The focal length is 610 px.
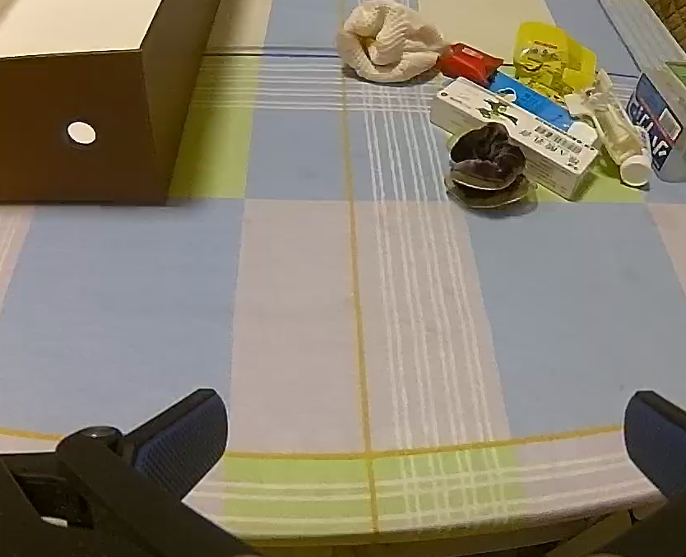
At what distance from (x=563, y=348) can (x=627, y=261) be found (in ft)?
0.31

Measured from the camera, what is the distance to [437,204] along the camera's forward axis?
0.41 meters

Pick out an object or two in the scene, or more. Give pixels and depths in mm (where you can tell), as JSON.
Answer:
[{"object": "brown open box", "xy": [32, 54]}, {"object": "cream cloth", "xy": [390, 42], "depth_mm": 458}, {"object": "tabletop", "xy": [361, 285], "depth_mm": 362}, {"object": "yellow pouch", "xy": [550, 54], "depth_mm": 486}]

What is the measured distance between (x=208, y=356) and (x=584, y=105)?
32.8 centimetres

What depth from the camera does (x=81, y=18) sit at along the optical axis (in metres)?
0.52

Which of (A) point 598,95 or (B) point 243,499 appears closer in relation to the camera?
(B) point 243,499

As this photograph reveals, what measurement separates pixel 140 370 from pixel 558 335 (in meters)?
0.24

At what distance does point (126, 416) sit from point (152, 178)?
0.489 ft

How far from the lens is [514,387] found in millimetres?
325

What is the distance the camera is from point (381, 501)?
285mm

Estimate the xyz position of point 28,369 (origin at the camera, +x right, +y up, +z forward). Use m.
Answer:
(-0.179, -0.052, 0.311)

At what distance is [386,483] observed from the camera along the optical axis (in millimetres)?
291

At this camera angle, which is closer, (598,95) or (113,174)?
(113,174)

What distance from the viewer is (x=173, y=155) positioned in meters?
0.41

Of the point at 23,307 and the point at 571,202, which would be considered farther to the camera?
the point at 571,202

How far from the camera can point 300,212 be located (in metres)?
0.40

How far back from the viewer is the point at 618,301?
1.193ft

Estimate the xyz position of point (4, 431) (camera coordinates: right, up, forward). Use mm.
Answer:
(-185, -83, 288)
